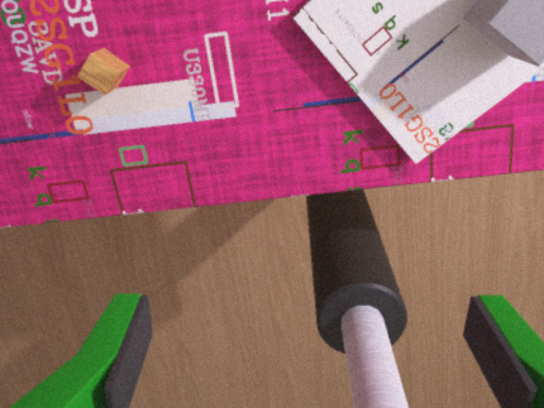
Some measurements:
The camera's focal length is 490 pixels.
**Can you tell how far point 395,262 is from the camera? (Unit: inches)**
Approximately 46.9 in.

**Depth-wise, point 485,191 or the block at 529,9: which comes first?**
Should be the block at 529,9.

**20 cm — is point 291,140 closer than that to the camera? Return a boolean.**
false

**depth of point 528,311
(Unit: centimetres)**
Estimated at 124.2 cm.

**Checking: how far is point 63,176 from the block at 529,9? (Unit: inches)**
15.8 in

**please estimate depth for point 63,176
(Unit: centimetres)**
That's 45.2 cm.

